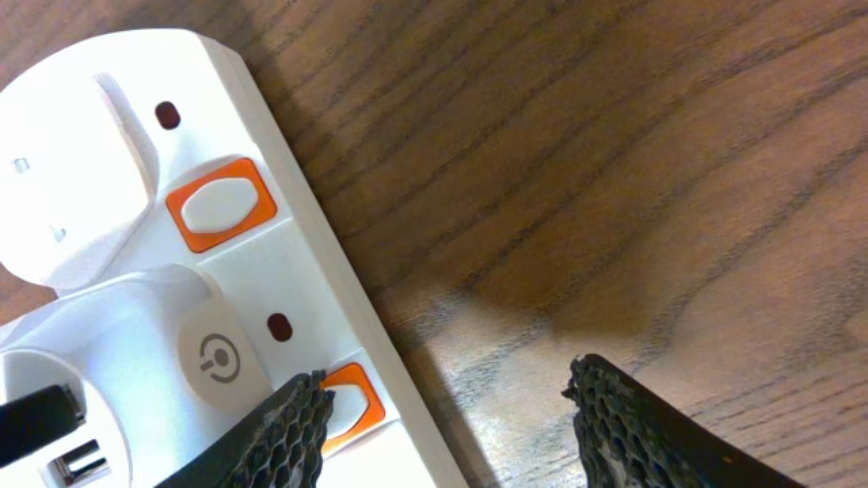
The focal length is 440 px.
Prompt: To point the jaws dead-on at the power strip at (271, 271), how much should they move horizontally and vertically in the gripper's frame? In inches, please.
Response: left by 1.4; up by 0.9

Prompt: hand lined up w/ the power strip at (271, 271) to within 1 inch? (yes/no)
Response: No

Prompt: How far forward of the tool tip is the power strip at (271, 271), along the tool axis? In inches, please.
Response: 0.6

